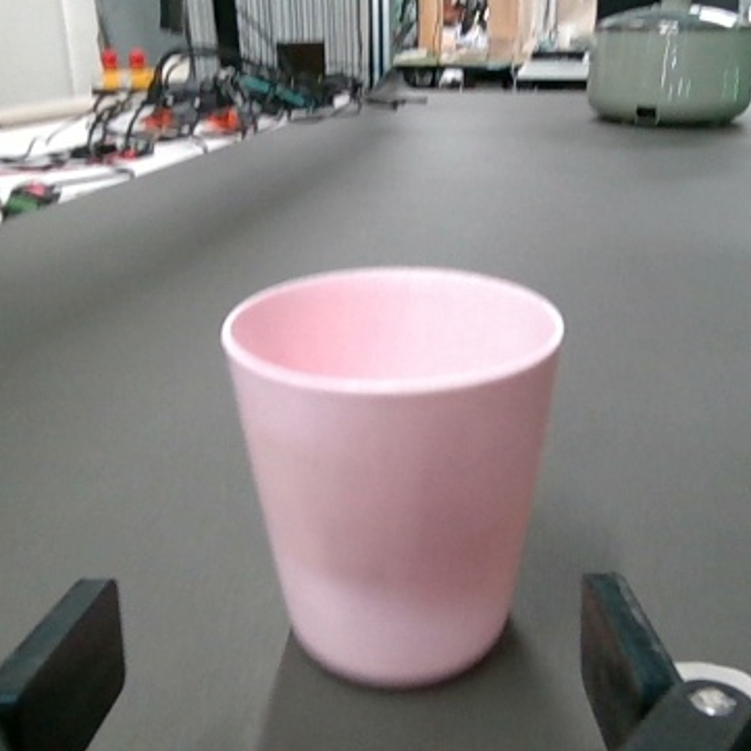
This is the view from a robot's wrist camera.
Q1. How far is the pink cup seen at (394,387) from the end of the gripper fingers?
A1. Around 2.1 in, I'd say.

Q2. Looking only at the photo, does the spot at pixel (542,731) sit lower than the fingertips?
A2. Yes.

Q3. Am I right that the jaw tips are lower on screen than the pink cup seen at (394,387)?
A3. Yes.

